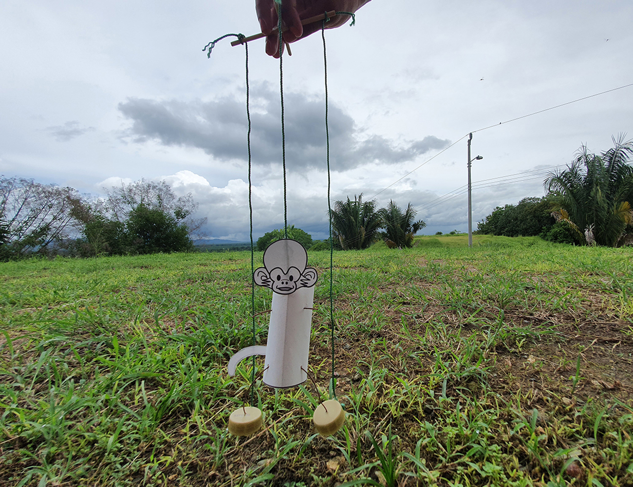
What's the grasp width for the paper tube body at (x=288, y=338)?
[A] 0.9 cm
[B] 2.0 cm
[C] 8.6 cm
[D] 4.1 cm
[D] 4.1 cm
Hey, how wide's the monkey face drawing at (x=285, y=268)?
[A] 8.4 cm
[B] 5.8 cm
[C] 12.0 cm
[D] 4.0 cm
[B] 5.8 cm
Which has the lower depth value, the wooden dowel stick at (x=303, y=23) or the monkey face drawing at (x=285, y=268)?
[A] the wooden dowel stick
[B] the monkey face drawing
[B] the monkey face drawing
